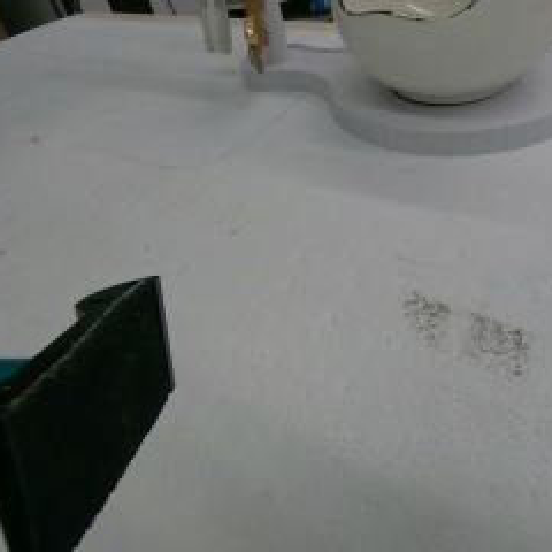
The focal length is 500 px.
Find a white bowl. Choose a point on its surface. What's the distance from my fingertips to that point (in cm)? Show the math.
Where the fingertips would meet: pixel (390, 313), depth: about 11.2 cm
White bowl: pixel (445, 49), depth: about 24.8 cm
Ahead = object depth - fingertip depth = 24.8 - 11.2 = 13.6 cm
Right of the fingertips: about 3.8 cm
Down from the fingertips: about -12.2 cm
Total distance = sqrt(ahead^2 + right^2 + down^2) = sqrt(13.6^2 + 3.8^2 + (-12.2)^2) = 18.7 cm
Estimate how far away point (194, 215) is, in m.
0.264
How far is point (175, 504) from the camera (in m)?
0.149
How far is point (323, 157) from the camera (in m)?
0.292
